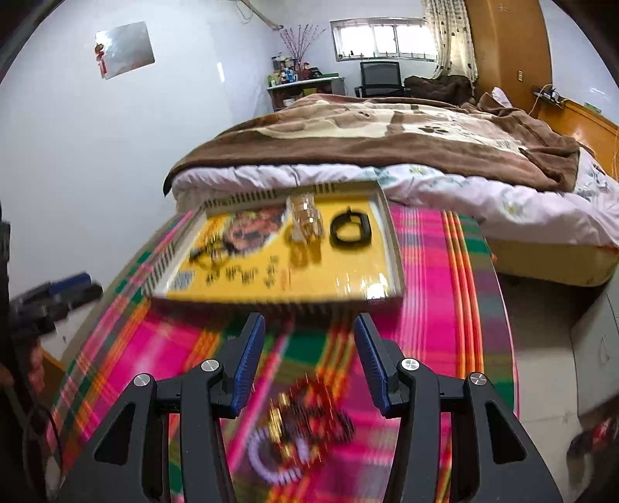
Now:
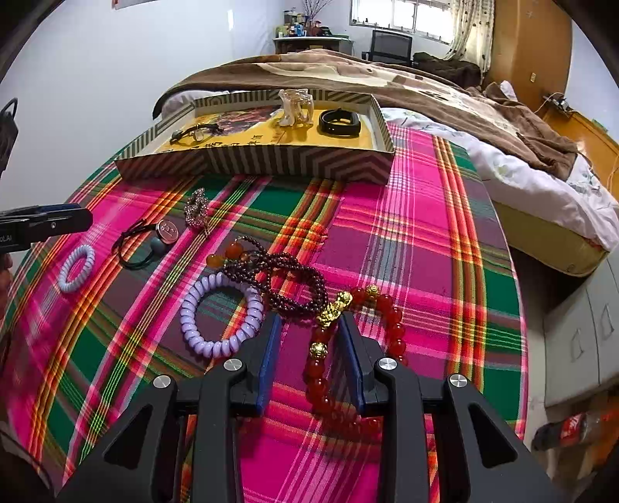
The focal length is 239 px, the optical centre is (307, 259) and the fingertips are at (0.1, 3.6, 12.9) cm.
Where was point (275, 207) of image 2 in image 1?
[304, 355]
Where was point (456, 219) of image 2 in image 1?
[464, 334]
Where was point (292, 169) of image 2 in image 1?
[312, 311]
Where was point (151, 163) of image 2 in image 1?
[181, 303]
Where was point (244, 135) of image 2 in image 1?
[261, 257]
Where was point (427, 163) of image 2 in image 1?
[439, 264]
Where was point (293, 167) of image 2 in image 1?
[314, 309]
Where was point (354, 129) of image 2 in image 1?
[366, 240]
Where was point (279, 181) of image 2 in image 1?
[303, 322]
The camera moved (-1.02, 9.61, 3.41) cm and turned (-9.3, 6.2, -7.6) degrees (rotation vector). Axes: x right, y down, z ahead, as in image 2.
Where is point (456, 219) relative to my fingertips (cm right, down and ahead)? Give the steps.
In image 1: (464, 334)
Lens distortion: too large to triangulate
Depth: about 18.4 cm
Right of the camera: about 13.5 cm
Down from the camera: about -3.7 cm
Offset = (right, down, depth) - fingertips = (13.5, -3.7, 18.4) - (0.1, 3.6, 12.9) = (13.4, -7.3, 5.5) cm
Would the fingertips close on that exact spot? no
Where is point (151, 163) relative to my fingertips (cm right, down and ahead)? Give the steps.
In image 1: (181, 303)
Lens distortion: too large to triangulate
Depth: about 20.8 cm
Right of the camera: about -17.4 cm
Down from the camera: about -10.8 cm
Offset = (right, down, depth) - fingertips = (-17.4, -10.8, 20.8) - (0.1, 3.6, 12.9) = (-17.5, -14.4, 7.9) cm
Would the fingertips close on that exact spot? no
